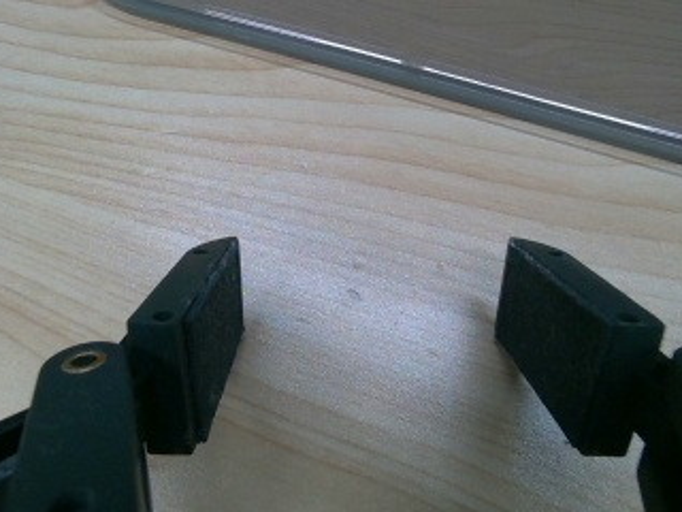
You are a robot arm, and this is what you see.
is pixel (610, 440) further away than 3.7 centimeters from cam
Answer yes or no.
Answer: Yes
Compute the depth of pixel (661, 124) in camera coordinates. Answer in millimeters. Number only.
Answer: 135
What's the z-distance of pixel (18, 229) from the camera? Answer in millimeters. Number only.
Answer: 118
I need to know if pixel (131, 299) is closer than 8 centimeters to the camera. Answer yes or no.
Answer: No
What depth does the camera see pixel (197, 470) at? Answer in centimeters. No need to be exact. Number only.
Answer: 9
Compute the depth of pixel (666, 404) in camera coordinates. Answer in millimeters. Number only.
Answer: 61
